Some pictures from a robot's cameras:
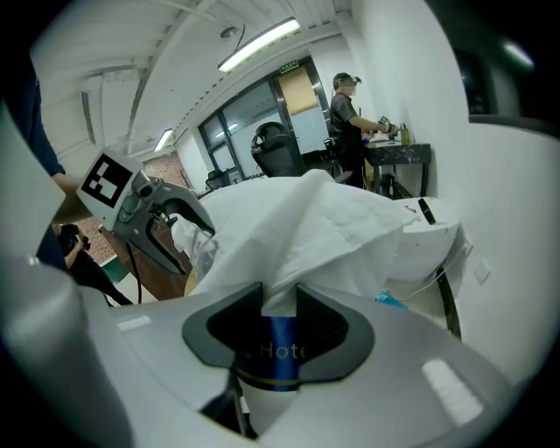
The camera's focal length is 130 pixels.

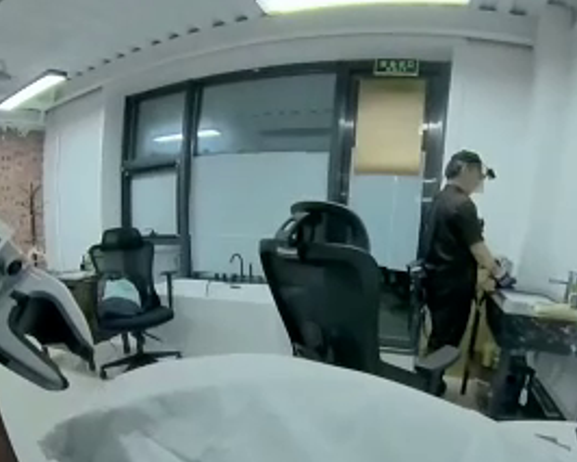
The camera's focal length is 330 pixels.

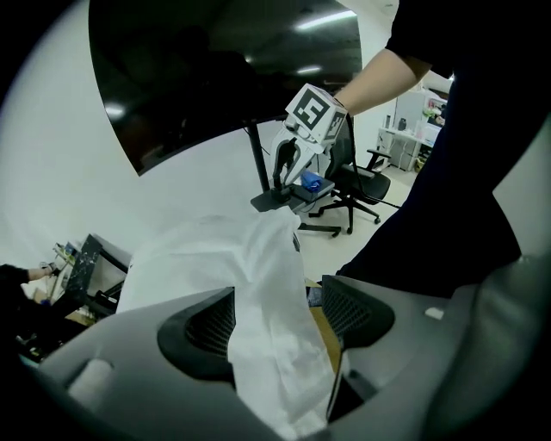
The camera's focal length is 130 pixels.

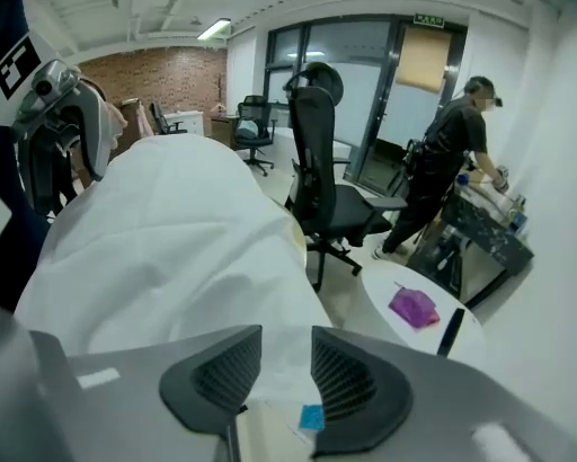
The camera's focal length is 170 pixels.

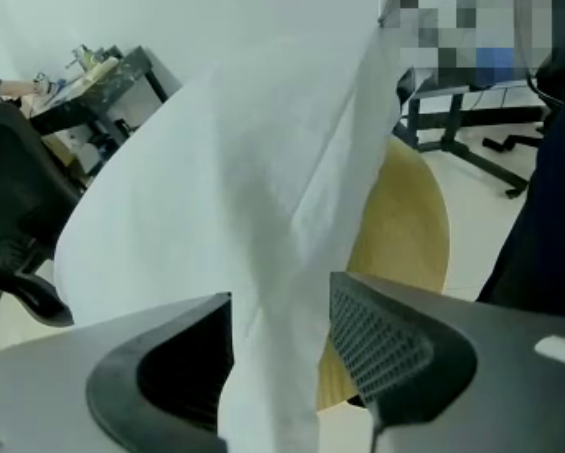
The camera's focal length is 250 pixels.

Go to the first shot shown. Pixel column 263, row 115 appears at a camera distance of 2435 mm.
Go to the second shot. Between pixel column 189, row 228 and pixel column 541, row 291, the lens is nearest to pixel column 541, row 291.
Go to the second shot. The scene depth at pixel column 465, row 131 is 2287 mm.
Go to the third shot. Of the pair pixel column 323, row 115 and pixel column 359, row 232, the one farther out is pixel column 359, row 232.
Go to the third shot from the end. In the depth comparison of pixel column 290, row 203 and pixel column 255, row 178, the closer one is pixel column 290, row 203.
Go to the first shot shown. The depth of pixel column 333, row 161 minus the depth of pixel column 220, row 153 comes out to -2068 mm.
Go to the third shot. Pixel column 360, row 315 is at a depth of 66 mm.
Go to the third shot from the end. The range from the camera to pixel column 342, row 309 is 86 mm.
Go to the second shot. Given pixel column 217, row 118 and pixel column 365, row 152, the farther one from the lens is pixel column 217, row 118.
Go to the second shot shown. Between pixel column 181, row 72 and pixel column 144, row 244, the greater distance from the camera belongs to pixel column 181, row 72.
